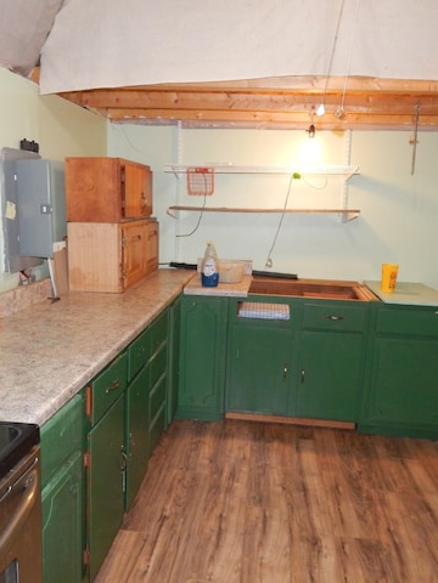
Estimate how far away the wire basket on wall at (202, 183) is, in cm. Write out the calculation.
Edge pixels: (200, 167), (200, 196)
Actual span ≈ 21.4 cm
Span in pixels = 196 - 167 = 29 px
Focal length ≈ 480 px
Depth = focal length · actual span / span in pixels = 480 · 21.4 / 29 = 354.2 cm
